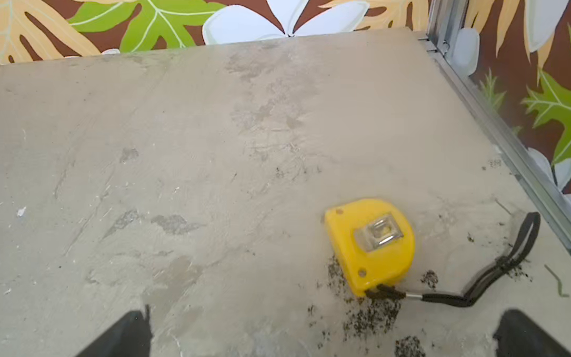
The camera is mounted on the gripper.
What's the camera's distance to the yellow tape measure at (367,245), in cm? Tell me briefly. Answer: The camera is separated from the yellow tape measure at (367,245) by 24.0cm.
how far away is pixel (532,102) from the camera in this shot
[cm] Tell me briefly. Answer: Looking through the camera, pixel (532,102) is about 35.0cm away.
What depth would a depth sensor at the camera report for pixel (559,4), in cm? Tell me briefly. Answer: Relative to the camera, pixel (559,4) sits at a depth of 29.3cm.
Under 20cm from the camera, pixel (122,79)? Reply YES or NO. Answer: NO
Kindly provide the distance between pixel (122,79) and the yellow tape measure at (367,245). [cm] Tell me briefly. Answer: As the crow flies, pixel (122,79) to the yellow tape measure at (367,245) is 33.7cm.
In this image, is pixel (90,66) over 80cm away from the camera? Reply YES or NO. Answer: NO
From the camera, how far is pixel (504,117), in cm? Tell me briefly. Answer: The range from the camera to pixel (504,117) is 40.2cm.
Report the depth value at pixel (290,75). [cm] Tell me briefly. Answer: Measured from the camera, pixel (290,75) is 40.9cm away.
